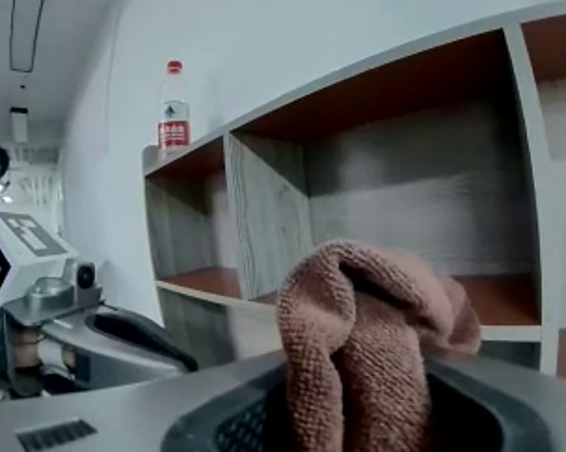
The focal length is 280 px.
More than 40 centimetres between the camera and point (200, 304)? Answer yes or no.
Yes.
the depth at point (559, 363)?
15.4 centimetres.
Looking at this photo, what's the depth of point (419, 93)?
23.9 centimetres.
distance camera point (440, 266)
29.3 centimetres.
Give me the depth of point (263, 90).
46.0 centimetres.
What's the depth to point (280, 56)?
42.8 centimetres.
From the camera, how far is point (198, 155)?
42.4 centimetres.
